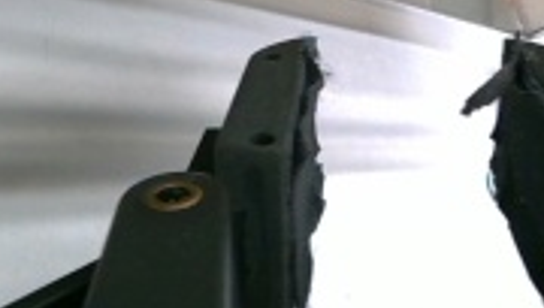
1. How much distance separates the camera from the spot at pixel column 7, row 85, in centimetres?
11.4 centimetres.
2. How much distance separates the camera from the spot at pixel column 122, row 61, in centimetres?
13.1 centimetres.
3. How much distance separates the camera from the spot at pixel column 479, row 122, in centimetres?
22.8 centimetres.
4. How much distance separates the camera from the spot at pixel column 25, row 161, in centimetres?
11.3 centimetres.
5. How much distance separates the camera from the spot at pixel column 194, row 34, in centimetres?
14.6 centimetres.
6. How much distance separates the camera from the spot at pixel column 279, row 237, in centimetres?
7.4 centimetres.
